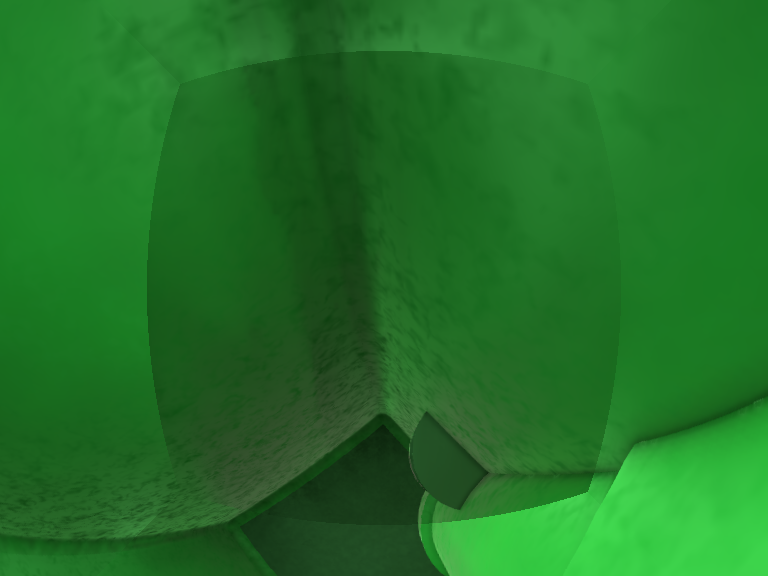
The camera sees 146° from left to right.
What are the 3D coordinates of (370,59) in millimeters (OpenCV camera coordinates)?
(-11, -181, 191)

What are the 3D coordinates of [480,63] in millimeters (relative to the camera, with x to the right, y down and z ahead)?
(55, -127, 132)

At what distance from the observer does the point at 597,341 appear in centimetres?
18.0

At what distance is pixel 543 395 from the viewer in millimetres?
276

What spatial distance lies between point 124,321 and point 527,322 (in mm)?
411

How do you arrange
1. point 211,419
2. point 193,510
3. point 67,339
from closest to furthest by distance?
point 67,339 → point 211,419 → point 193,510

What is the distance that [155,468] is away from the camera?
444mm

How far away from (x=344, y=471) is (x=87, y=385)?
1.552 metres

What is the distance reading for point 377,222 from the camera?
0.356 m

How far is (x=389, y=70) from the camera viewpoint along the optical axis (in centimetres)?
18.6

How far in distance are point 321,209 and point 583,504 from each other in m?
0.475

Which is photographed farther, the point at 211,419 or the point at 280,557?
the point at 280,557

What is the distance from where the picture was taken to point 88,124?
12.1 centimetres

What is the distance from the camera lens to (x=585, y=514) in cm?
20.7

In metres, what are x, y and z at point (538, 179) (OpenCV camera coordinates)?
(0.091, -0.064, 0.154)

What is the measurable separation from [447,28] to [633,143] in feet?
0.397

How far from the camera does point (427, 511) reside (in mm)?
900

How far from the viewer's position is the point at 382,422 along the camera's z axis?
1635 mm

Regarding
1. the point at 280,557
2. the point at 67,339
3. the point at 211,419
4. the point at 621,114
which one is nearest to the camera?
the point at 621,114

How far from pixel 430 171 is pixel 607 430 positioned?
0.291m

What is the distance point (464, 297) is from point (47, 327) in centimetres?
44.7

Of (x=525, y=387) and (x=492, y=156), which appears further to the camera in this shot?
(x=525, y=387)

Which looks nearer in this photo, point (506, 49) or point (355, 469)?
point (506, 49)
